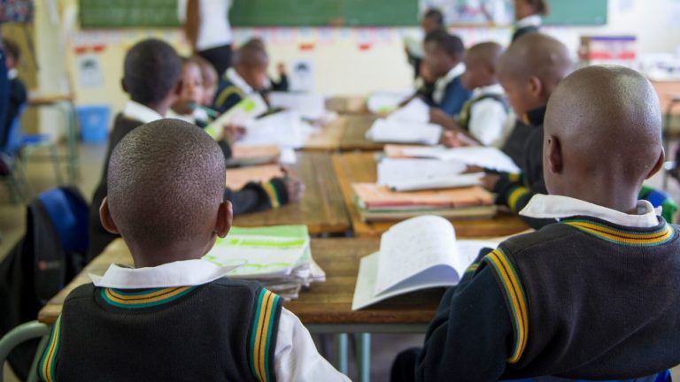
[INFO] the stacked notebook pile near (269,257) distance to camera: 5.4 feet
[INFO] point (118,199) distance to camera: 4.3 feet
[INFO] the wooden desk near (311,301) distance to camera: 5.2 feet
